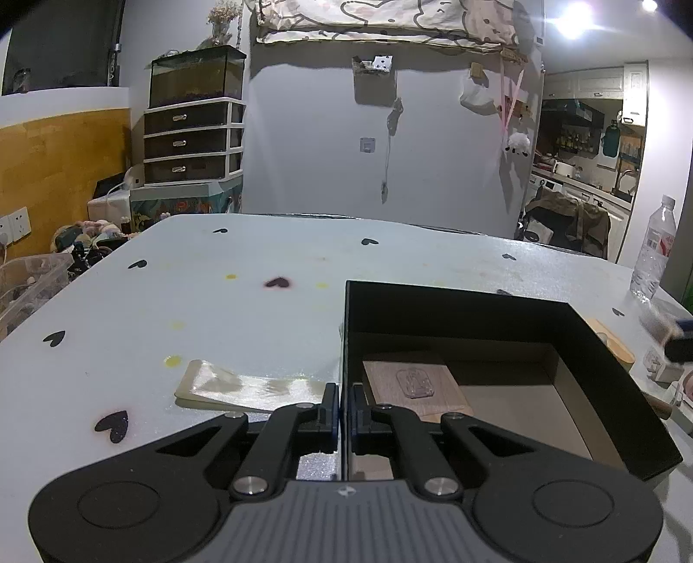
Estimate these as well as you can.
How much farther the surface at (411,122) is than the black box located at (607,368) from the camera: 834 millimeters.
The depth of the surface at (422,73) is 900 millimeters.
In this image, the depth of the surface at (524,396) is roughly 233 millimeters.
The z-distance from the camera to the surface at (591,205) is 1010 millimeters.
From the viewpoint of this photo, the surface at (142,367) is 228 millimeters away.
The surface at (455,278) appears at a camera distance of 421 millimeters.
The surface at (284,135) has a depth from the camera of 1059 millimeters.
